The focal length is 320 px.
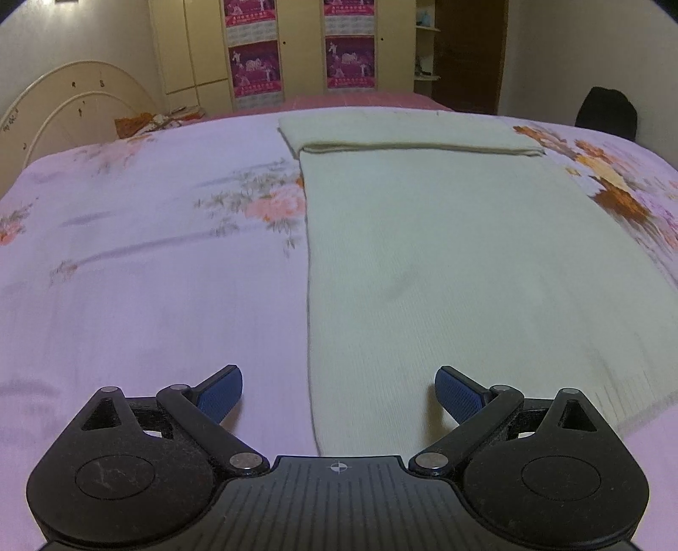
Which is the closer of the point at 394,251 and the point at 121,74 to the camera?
the point at 394,251

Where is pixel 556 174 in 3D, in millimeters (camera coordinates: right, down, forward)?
(251, -136, 282)

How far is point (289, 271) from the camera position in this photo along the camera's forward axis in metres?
0.185

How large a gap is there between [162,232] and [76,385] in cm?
13.9

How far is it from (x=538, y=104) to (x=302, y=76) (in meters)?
2.307

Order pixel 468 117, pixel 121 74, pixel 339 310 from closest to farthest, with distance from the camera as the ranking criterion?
1. pixel 339 310
2. pixel 468 117
3. pixel 121 74

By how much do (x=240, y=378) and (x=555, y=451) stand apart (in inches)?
4.70

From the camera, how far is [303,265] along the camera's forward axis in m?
0.188

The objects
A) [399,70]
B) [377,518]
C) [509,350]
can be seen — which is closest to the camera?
[377,518]

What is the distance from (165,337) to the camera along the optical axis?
15.1cm

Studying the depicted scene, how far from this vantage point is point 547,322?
145 millimetres

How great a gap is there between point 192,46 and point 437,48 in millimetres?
2262

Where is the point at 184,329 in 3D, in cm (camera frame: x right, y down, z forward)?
(-8.2, 2.0, 15.5)

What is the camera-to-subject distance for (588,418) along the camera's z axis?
0.204 feet

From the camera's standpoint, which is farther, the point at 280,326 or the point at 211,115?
the point at 211,115

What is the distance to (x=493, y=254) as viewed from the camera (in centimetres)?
18.5

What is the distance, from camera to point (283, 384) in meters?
0.133

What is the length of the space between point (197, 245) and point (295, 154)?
6.61 inches

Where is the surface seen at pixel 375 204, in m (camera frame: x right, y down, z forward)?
(0.028, -0.067, 0.234)

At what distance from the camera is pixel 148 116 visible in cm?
148.8

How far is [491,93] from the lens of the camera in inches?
105.79

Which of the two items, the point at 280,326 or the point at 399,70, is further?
the point at 399,70

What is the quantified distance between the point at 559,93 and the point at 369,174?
3139 millimetres
